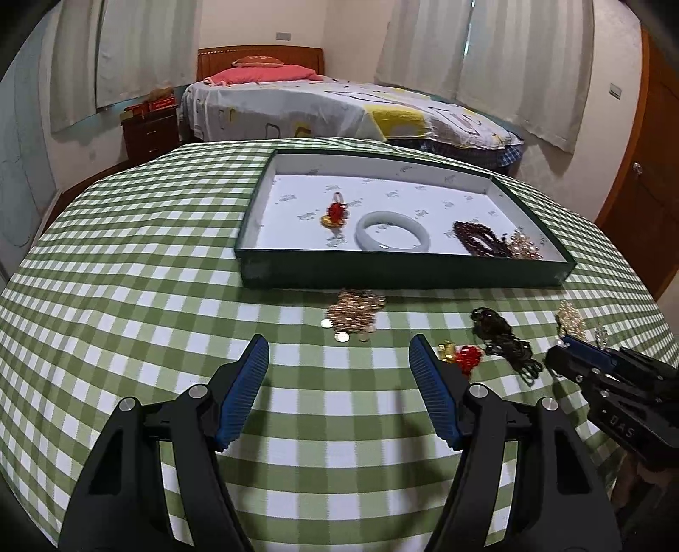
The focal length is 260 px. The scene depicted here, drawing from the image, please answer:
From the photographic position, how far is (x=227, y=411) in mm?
67

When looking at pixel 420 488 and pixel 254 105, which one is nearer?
pixel 420 488

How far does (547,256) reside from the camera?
0.799ft

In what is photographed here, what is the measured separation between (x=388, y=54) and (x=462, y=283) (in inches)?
91.30

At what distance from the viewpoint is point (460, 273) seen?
0.607 feet

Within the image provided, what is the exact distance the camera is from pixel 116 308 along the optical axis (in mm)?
145

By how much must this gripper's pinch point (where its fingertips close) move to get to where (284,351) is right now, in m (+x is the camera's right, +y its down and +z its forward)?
(-0.032, 0.011, 0.016)

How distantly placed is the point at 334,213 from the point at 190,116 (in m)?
2.04

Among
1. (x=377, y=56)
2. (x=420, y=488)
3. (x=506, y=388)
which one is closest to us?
(x=420, y=488)

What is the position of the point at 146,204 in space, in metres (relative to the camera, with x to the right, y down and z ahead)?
(-0.244, -0.087, 0.254)

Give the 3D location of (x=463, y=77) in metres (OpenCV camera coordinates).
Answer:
(0.869, -1.383, 1.300)

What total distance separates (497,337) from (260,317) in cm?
16.4

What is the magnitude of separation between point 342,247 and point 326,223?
0.106ft

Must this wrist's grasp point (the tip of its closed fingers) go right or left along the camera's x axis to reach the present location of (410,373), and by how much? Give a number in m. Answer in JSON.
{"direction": "right", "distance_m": 0.042}

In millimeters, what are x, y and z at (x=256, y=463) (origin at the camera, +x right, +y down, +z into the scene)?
(-40, 92, 98)

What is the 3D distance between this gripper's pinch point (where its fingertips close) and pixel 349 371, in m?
0.02

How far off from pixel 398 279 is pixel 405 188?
7.45 inches

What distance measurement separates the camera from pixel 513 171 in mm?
1414

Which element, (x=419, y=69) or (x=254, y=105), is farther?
(x=419, y=69)

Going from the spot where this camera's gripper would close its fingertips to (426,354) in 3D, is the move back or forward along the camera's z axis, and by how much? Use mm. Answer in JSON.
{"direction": "back", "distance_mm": 32}

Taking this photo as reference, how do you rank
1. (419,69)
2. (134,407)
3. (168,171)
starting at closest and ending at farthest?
1. (134,407)
2. (168,171)
3. (419,69)

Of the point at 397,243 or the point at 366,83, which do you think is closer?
the point at 397,243

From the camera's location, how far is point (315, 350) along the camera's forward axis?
0.492 ft

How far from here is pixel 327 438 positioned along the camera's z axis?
11.3 cm

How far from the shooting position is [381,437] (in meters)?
0.12

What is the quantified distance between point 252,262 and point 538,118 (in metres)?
1.86

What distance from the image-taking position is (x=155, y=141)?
1.42 meters
